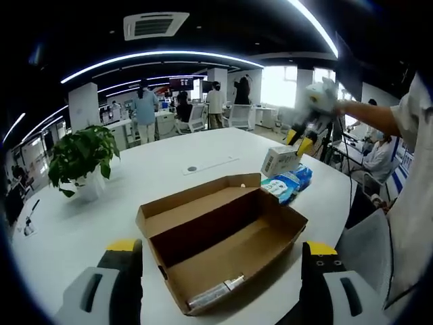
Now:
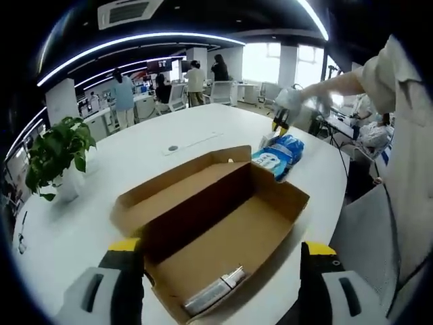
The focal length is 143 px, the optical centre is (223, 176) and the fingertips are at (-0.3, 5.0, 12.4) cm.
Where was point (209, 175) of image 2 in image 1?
[223, 197]
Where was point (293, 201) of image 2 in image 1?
[294, 223]
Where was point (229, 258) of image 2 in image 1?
[233, 267]
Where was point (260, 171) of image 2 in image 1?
[267, 197]
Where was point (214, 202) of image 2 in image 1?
[225, 219]
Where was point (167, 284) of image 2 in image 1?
[175, 284]
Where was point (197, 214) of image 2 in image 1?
[209, 228]
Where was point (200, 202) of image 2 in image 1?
[213, 219]
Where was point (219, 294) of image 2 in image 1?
[220, 295]
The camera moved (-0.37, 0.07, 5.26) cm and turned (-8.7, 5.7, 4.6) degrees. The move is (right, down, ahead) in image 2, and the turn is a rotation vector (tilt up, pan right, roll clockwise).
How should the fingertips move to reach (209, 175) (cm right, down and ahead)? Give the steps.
Match in image 1: (223, 197)
Lens distortion: small
Corrected for the turn = (223, 197) rotated by (8.7, -5.7, -4.6) degrees = (210, 176)
Shift in x = 210 - 209 = 1 px, too small to triangulate
Estimated depth: about 31.9 cm
Right of the camera = (x - centre x) * depth / focal length = (209 - 223) * 31.9 / 143 = -3.1 cm
Down from the camera = (y - centre y) * depth / focal length = (175 - 176) * 31.9 / 143 = -0.2 cm
Offset = (right, down, depth) - fingertips = (-3.1, -0.2, 31.9) - (-0.3, 5.0, 12.4) = (-2.8, -5.2, 19.5) cm
If I closed now, would that point be between the fingertips? no
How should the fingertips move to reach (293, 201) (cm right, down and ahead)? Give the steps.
Match in image 1: (294, 223)
Lens distortion: too large to triangulate
Estimated depth: about 26.6 cm
Right of the camera: about 14.5 cm
Down from the camera: about 5.0 cm
Offset = (right, down, depth) - fingertips = (14.5, 5.0, 26.6) - (-0.3, 5.0, 12.4) = (14.8, 0.0, 14.2) cm
If I closed now, would that point be between the fingertips? no
